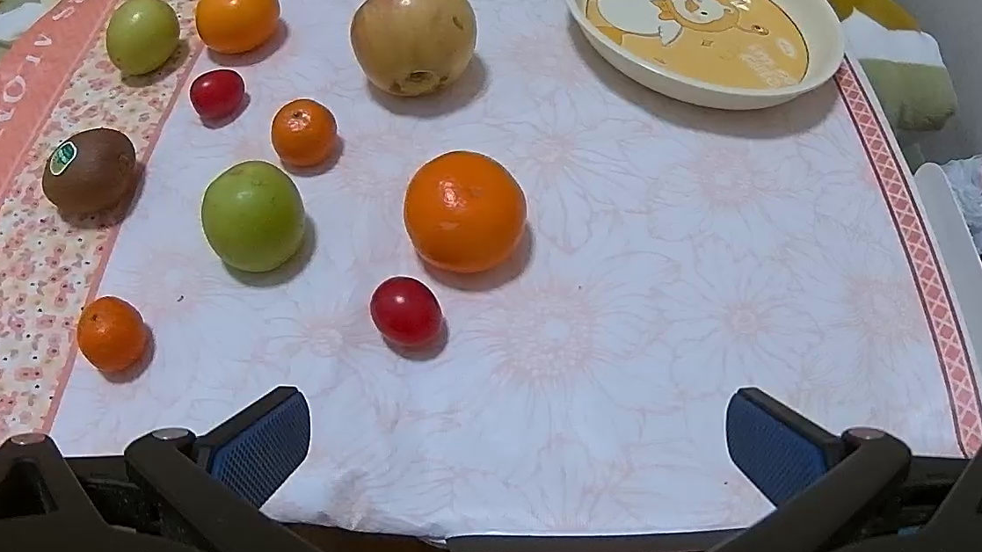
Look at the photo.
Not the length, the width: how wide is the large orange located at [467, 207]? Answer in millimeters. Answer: Maybe 56 millimeters.
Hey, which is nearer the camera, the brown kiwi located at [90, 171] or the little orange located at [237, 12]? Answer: Closer: the brown kiwi
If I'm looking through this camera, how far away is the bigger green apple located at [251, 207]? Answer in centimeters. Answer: Close to 29.1 centimeters.
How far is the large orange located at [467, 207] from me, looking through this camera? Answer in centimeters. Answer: The camera is 29.5 centimeters from the large orange located at [467, 207].
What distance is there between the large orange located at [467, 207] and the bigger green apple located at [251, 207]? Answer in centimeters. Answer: roughly 10.1 centimeters
